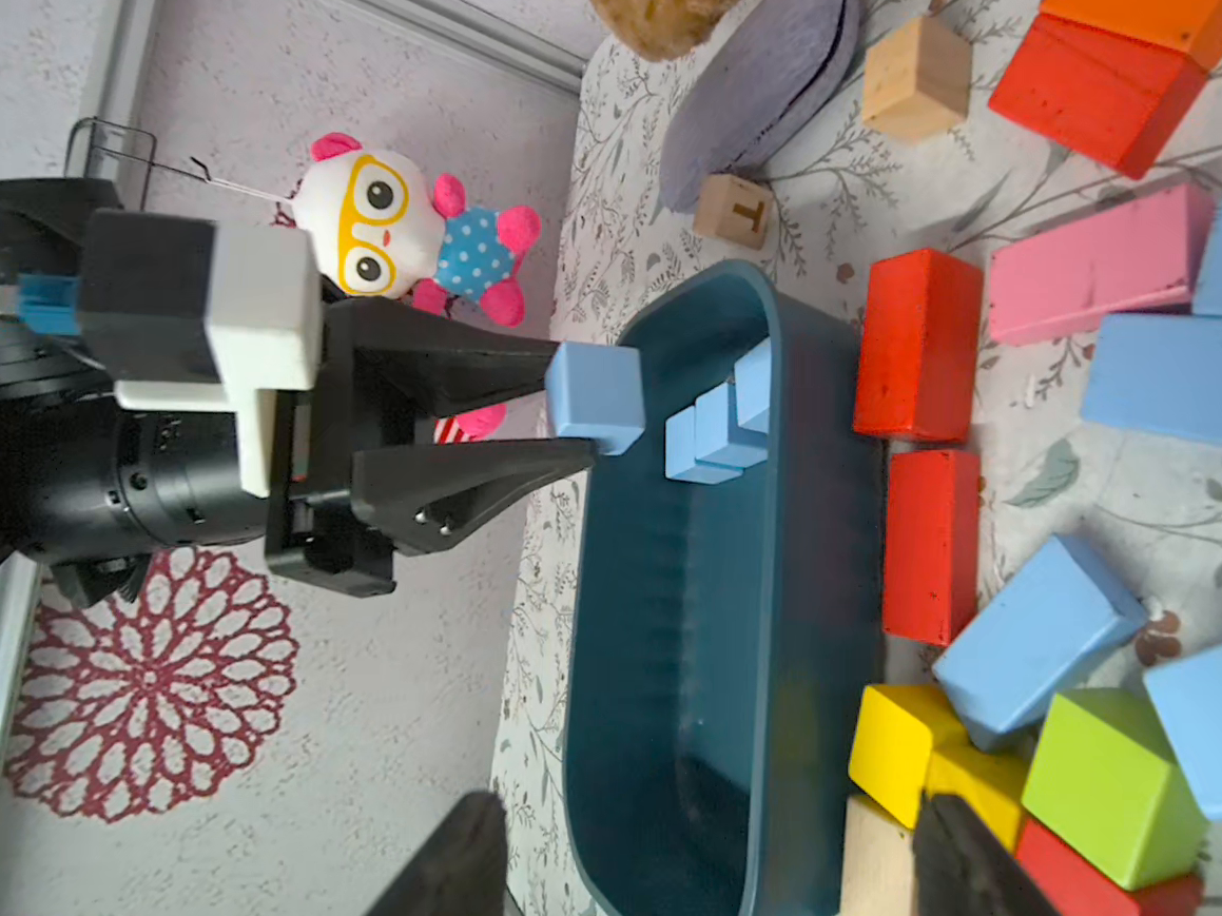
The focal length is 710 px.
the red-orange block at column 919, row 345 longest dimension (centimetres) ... 6.1
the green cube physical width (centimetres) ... 3.6
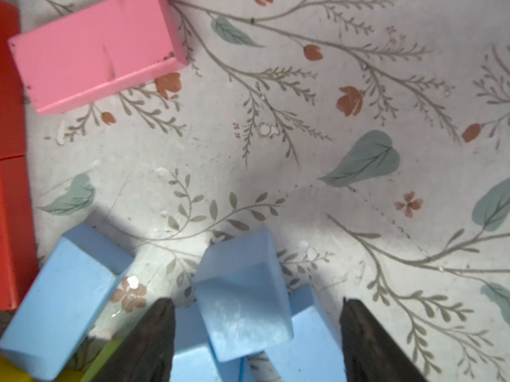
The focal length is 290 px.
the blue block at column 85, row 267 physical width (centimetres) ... 3.0
